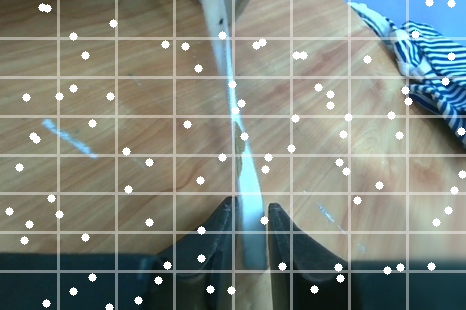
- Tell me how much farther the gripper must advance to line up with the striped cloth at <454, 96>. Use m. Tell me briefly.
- 0.200 meters or so.
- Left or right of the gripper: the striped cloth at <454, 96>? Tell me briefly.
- Right, no doubt.
